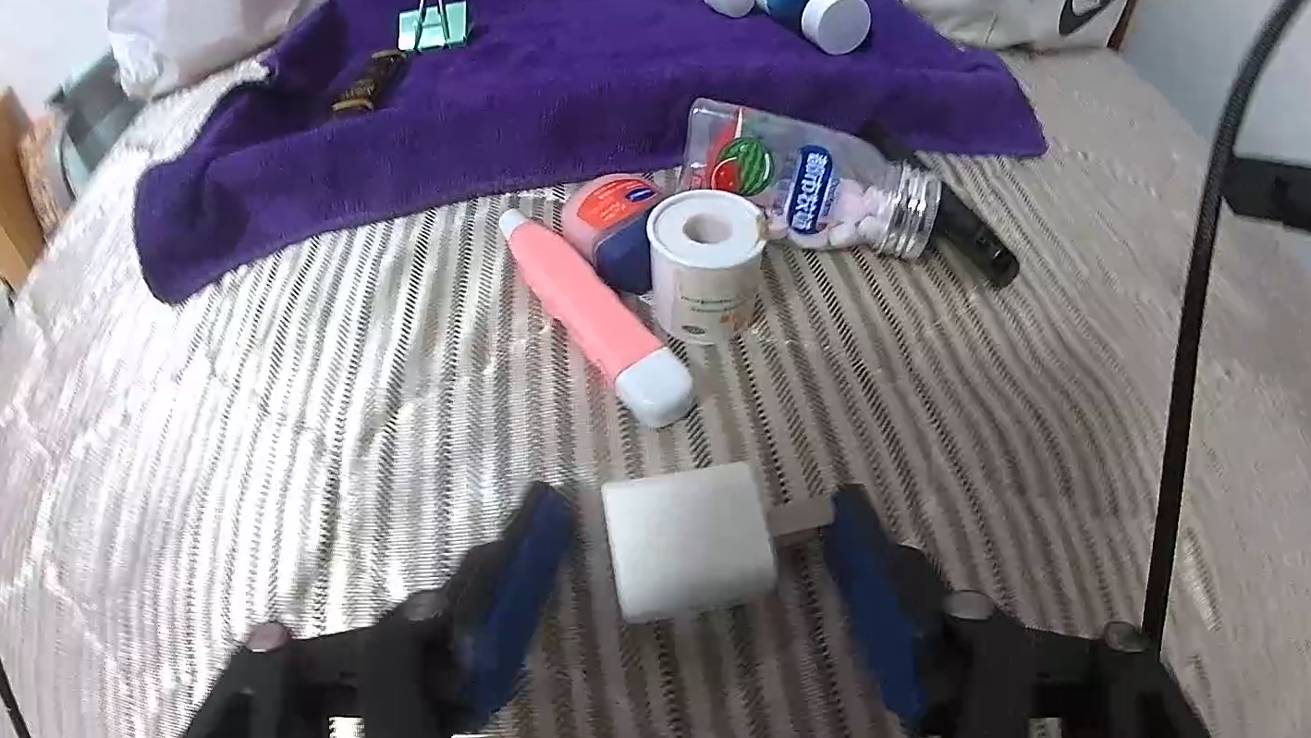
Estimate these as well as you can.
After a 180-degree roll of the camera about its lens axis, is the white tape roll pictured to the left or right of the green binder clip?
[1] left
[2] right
1
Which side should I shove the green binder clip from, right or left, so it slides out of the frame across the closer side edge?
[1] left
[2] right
2
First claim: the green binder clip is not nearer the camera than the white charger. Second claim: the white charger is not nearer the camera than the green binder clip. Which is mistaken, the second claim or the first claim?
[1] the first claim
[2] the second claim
2
